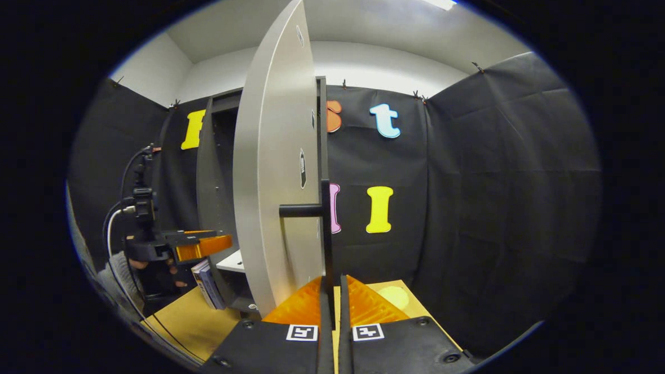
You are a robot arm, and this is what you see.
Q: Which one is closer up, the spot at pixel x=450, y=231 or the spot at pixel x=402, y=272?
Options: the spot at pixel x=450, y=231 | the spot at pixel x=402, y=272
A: the spot at pixel x=450, y=231
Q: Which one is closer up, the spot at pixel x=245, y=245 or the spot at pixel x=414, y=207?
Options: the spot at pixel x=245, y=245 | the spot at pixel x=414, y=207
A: the spot at pixel x=245, y=245
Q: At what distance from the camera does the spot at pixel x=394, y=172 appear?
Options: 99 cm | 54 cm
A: 99 cm
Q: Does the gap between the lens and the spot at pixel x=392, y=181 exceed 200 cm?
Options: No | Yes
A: No
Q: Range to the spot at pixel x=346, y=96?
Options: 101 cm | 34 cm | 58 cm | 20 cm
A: 101 cm
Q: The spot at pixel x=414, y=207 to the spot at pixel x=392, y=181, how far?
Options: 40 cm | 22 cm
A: 22 cm
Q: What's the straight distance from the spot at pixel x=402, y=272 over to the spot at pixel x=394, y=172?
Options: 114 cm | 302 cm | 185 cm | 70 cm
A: 70 cm
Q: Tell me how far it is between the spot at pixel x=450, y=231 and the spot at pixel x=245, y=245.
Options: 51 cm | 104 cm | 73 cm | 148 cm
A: 104 cm
